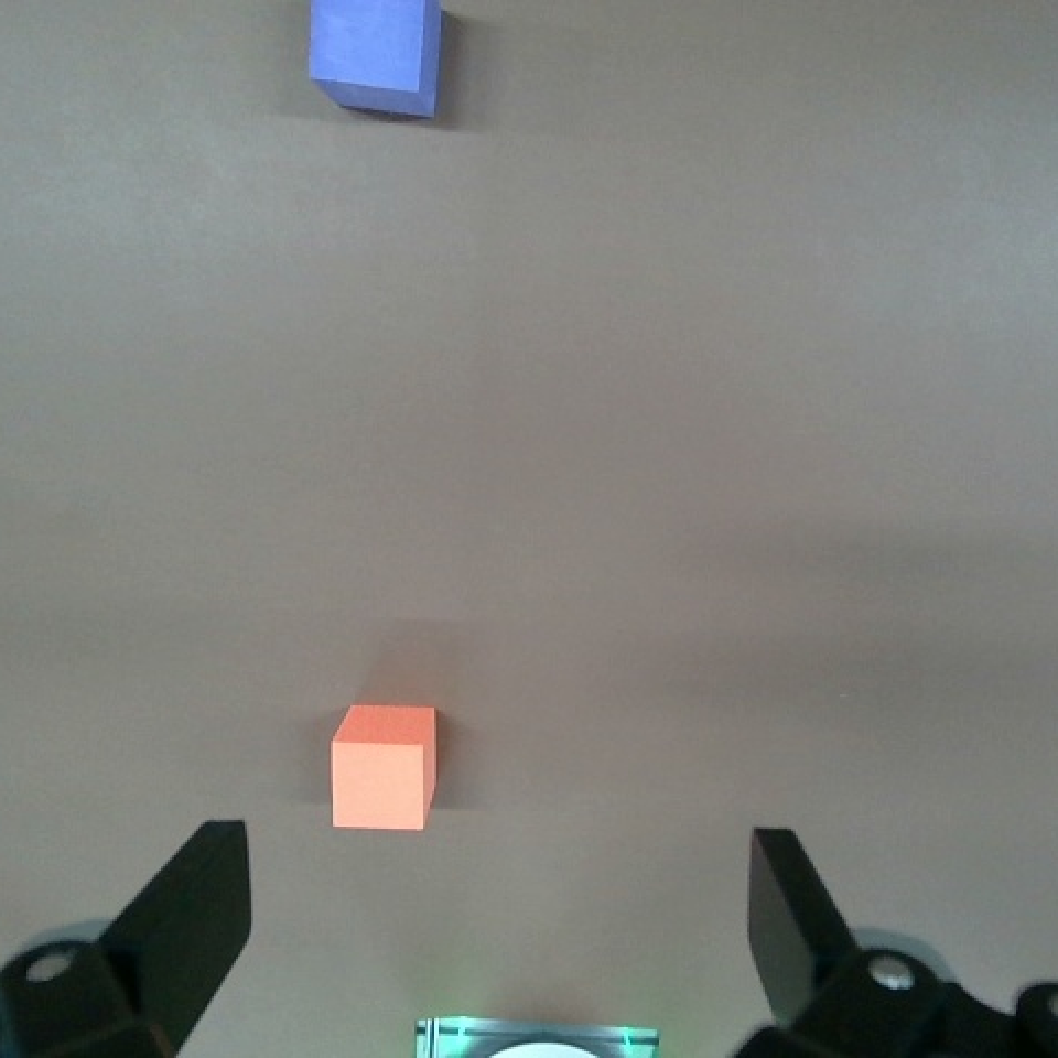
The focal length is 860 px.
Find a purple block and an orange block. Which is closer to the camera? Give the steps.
Purple block: at (373, 51), depth ≈ 45.9 cm
Orange block: at (382, 768), depth ≈ 56.5 cm
Depths: 45.9 < 56.5
Closer to the camera: purple block
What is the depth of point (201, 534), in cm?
58.0
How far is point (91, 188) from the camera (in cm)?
52.6
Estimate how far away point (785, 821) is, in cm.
64.0
